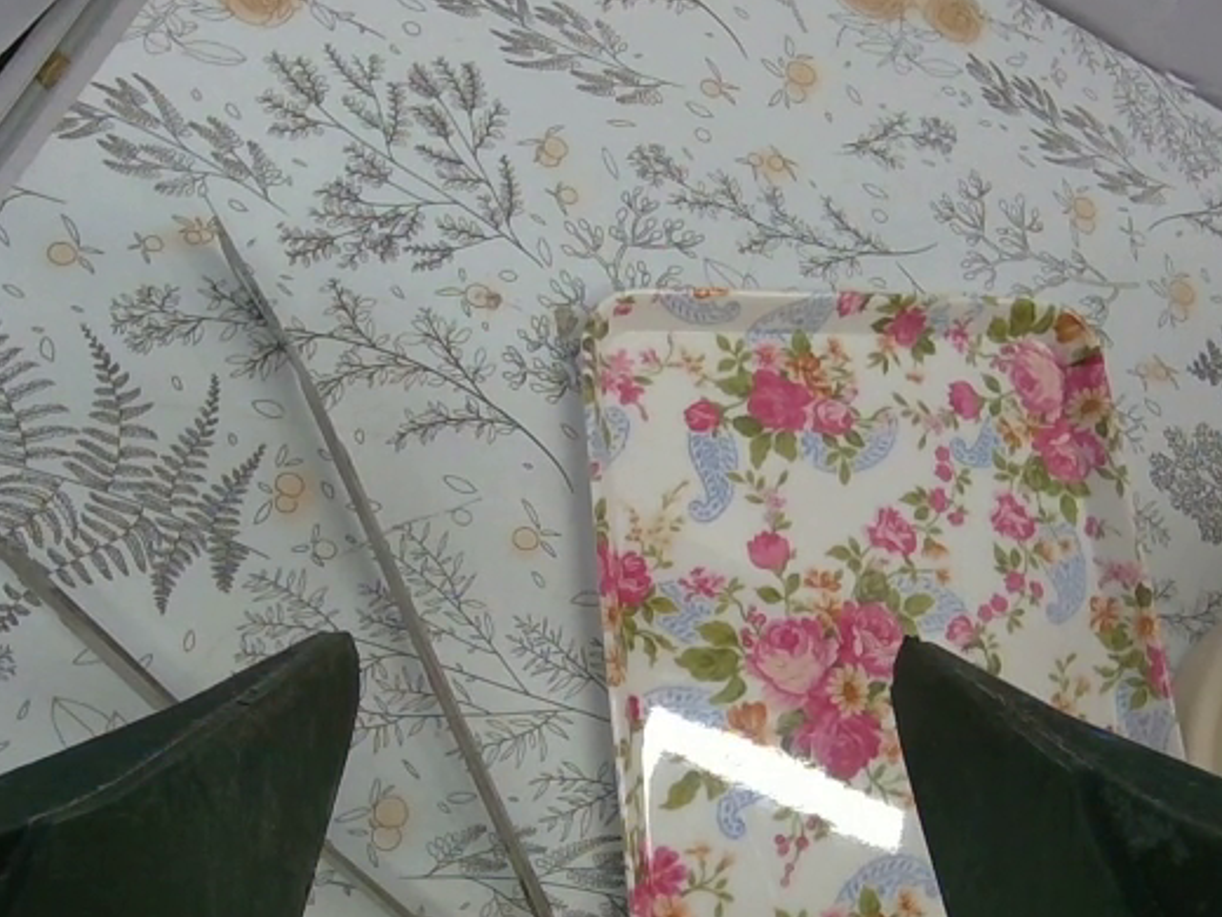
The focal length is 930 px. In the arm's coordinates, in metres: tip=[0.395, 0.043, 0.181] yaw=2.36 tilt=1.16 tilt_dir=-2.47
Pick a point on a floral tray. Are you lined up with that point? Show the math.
Floral tray: pixel (840, 565)
Spot straight below the gripper: (505, 731)
Gap right in the image ~ 0.118 m
Gap up in the image ~ 0.062 m
Image right, in the arm's axes = (cos(yaw), sin(yaw)) = (cos(2.36), sin(2.36)) = (-0.710, 0.704)
Image up, in the arm's axes = (-sin(yaw), cos(yaw)) = (-0.704, -0.710)
Move = gap right * image right + gap up * image up = 0.118 * (-0.710, 0.704) + 0.062 * (-0.704, -0.710) = (-0.127, 0.039) m
New position = tip + move = (0.395, 0.043) + (-0.127, 0.039) = (0.268, 0.082) m
Distance to move = sqrt((-0.127)**2 + 0.039**2) = 0.133 m
Lined up (within 0.02 m)? 0.133 >= 0.02, so no
